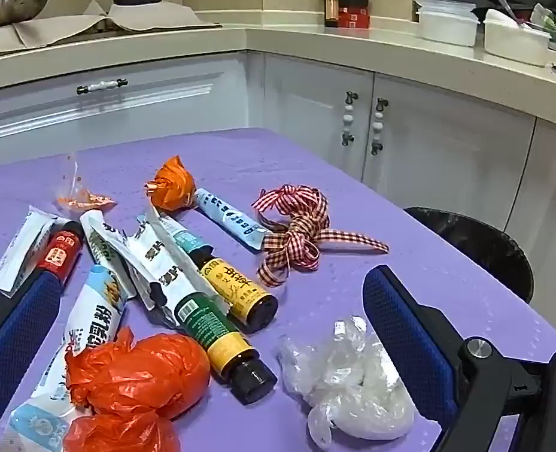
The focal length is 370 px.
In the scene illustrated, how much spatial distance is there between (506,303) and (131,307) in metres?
0.267

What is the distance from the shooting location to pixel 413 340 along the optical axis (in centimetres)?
9.0

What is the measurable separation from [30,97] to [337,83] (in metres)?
0.666

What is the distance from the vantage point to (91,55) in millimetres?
646

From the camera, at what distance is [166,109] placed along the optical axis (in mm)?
842

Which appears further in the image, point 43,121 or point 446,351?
point 43,121

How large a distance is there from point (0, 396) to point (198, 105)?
0.919 m

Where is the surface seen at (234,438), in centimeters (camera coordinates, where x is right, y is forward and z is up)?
(-1.6, 15.8, -10.4)

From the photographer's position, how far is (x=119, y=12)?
2.641ft

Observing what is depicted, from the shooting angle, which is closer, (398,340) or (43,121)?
(398,340)

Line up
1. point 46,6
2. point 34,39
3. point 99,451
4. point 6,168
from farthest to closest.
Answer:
point 46,6
point 34,39
point 6,168
point 99,451

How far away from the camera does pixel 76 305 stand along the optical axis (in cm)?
17.9

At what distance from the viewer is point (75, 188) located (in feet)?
0.972

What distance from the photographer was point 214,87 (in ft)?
2.971

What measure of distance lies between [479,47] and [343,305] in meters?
0.950

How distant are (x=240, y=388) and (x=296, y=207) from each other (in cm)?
15.1

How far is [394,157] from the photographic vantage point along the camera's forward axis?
28.85 inches

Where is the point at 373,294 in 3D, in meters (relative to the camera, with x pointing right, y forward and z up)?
(0.031, 0.115, -0.022)

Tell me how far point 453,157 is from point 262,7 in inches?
28.66

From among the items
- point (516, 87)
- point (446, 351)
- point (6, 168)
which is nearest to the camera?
point (446, 351)

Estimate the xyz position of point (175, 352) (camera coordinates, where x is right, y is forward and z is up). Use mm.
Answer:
(-43, 154, -58)

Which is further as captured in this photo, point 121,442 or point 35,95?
point 35,95

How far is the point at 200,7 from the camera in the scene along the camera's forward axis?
1.176 m
